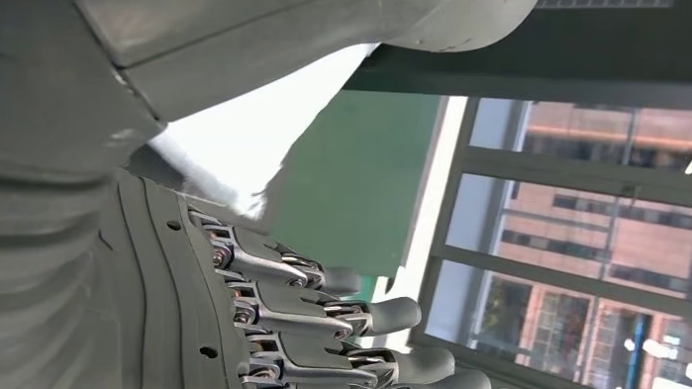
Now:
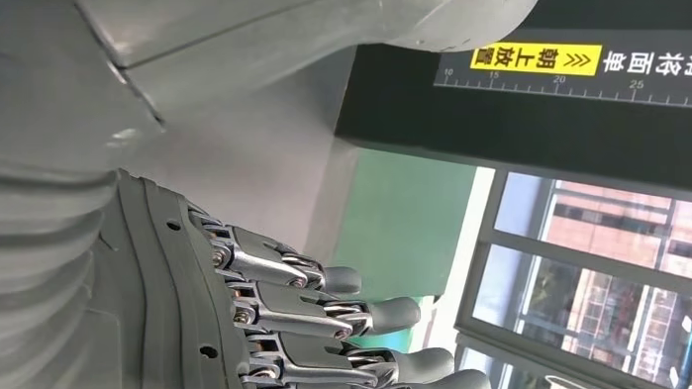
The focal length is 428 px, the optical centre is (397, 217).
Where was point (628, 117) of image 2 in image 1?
[569, 21]
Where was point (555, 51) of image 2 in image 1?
out of view
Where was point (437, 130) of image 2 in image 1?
[385, 49]
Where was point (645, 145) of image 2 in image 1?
[586, 45]
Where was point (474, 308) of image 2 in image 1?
[426, 326]
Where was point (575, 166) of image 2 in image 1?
[520, 70]
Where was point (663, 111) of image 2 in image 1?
[602, 13]
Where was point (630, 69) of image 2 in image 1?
out of view
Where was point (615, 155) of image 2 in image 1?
[558, 56]
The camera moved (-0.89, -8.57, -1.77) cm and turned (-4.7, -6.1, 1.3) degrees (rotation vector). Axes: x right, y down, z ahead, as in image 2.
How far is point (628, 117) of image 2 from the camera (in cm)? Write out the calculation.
Match in image 1: (569, 21)
Lens distortion: small
With the camera's turn undone = (569, 21) rotated by (4.7, 6.1, -1.3) degrees = (628, -40)
Parallax in y = -40 - 117 = -157 px
Pixels from centre = -40 - 217 = -257 px
Depth = (focal length × move down - pixels from centre × move ahead) / parallax = (428 × (-8.57) - (-257) × (-1.77)) / (-157) = (-3667.96 - 454.89) / (-157) = -4122.85 / (-157) = 26.3 cm
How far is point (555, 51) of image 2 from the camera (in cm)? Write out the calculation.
Match in image 1: out of view, so can't triangulate
Depth ≈ 28.8 cm
